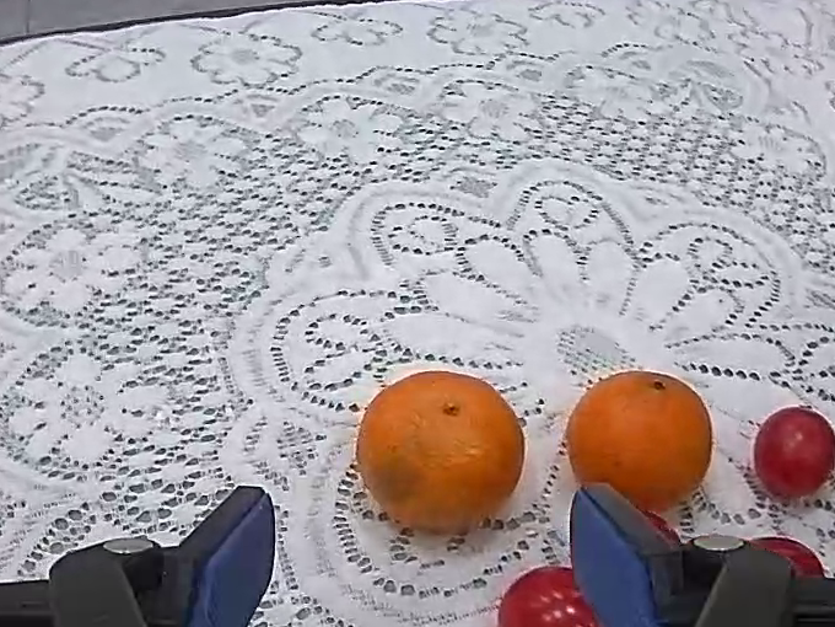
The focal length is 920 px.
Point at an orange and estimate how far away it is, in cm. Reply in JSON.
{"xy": [438, 451], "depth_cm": 24.5}
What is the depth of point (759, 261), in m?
0.382
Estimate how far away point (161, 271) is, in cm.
34.4
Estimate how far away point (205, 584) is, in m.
0.107
